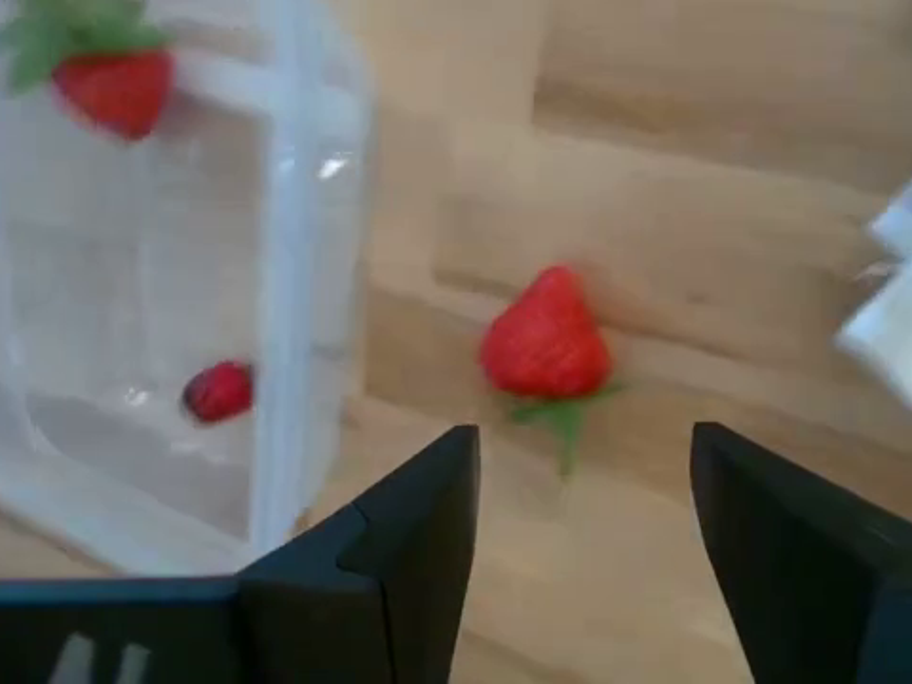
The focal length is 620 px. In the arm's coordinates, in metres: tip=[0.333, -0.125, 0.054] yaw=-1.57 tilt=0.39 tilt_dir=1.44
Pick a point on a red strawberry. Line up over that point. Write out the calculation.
Red strawberry: at (215, 398)
Where the gripper would land: (656, 352)
Error right in the picture: about -0.139 m
Error up in the picture: about -0.027 m
Picture right, in the arm's axes = (cos(yaw), sin(yaw)) = (cos(-1.57), sin(-1.57)) = (0.001, -1.000)
Picture up, in the arm's axes = (-sin(yaw), cos(yaw)) = (1.000, 0.001)
Move = error right * picture right + error up * picture up = -0.139 * (0.001, -1.000) + (-0.027) * (1.000, 0.001) = (-0.027, 0.139) m
New position = tip + move = (0.333, -0.125) + (-0.027, 0.139) = (0.306, 0.014) m
Distance to move = sqrt((-0.027)^2 + 0.139^2) = 0.142 m
Lined up to begin with (within 0.02 m)? 0.142 >= 0.02, so no
